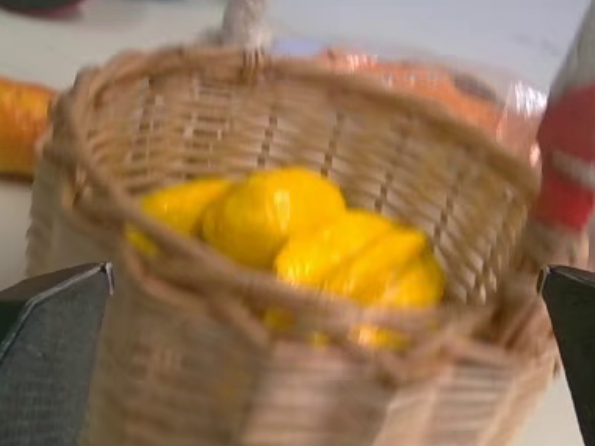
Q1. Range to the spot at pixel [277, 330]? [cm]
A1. 14.2 centimetres.

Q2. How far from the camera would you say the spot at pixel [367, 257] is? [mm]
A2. 261 millimetres.

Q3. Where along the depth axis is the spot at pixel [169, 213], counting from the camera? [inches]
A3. 11.3 inches.

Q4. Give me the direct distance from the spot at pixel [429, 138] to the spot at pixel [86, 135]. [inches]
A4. 7.2 inches.

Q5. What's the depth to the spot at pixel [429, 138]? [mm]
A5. 312 millimetres.

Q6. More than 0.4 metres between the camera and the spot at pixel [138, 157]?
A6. No.

